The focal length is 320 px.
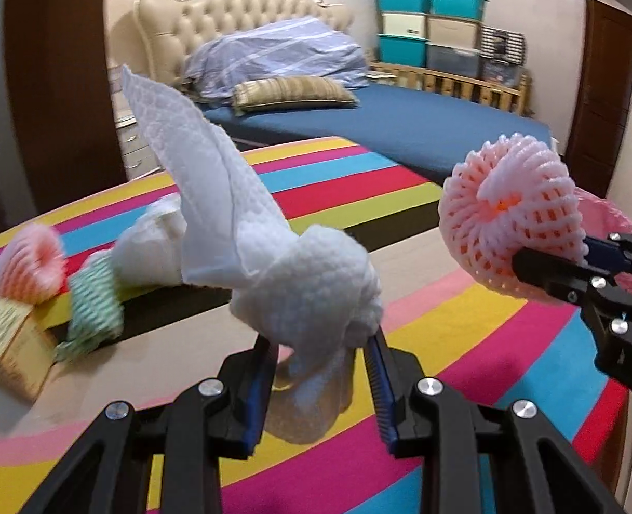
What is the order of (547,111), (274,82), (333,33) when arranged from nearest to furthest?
(274,82) → (333,33) → (547,111)

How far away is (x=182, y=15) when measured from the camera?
1423 mm

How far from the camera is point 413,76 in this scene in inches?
115.14

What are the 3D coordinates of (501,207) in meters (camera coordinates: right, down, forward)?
(0.089, -0.024, 0.134)

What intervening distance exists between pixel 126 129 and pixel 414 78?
9.435 feet

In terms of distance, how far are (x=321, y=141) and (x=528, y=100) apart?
144.23 inches

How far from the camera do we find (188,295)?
0.249m

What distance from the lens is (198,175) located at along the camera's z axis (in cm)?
7.9

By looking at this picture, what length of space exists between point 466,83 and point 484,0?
100.9 centimetres

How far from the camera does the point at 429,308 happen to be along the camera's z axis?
0.788 feet

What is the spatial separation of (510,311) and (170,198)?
31.1cm

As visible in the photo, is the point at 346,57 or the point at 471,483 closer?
the point at 471,483

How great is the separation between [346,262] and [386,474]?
12.9cm

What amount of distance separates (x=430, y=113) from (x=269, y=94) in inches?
31.11

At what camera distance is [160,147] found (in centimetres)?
7.5

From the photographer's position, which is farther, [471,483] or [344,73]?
[344,73]

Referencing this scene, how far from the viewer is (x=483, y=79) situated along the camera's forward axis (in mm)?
2506

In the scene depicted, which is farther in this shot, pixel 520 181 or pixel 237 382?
pixel 520 181

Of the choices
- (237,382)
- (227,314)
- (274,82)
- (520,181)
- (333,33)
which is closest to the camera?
(237,382)

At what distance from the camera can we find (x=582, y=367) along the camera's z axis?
0.177 meters

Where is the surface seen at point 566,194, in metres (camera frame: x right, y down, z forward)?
(0.111, -0.027, 0.109)

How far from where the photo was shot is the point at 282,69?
5.254 ft

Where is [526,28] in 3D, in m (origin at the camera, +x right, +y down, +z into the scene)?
(2.386, -2.581, 2.338)
